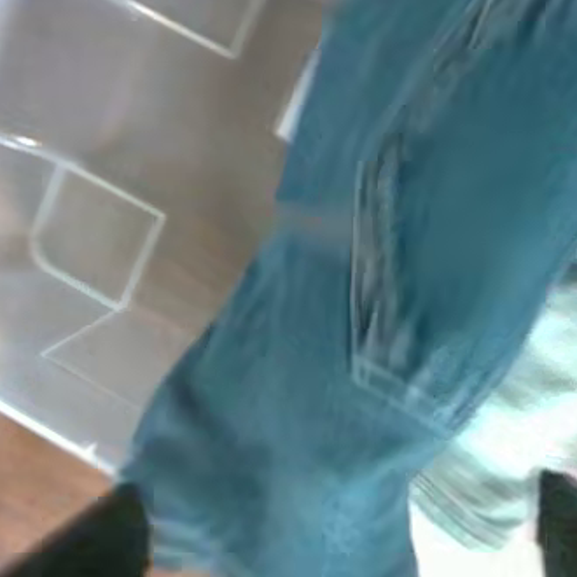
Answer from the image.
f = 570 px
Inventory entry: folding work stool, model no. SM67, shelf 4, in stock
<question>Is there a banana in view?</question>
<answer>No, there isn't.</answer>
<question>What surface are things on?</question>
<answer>A brown, wood-like surface</answer>
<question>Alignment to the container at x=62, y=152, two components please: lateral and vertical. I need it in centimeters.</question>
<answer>Left 16.7 cm and up 0.9 cm.</answer>
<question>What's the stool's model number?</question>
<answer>SM67</answer>
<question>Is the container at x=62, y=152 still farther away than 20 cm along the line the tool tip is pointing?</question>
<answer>Yep.</answer>
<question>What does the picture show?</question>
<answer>A blurry close-up shows blue denim-like fabric with a pocket-like patch, next to a clear plastic object and some pale cloth.</answer>
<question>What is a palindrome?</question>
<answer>It is a word or phrase that reads the same forwards and backwards.</answer>
